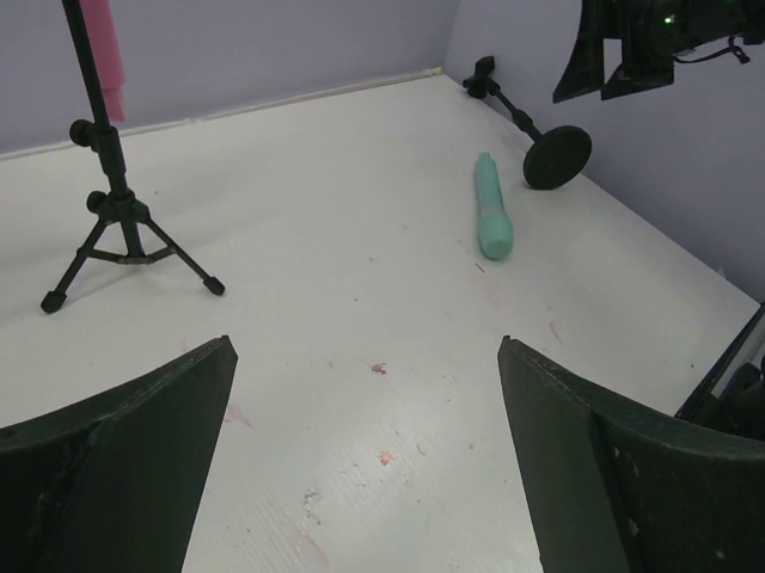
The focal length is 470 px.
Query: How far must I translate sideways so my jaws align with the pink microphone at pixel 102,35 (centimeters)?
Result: left by 22.2 cm
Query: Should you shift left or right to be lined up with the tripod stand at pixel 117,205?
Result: left
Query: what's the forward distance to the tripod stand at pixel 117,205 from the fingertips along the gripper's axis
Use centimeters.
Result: 24.9 cm
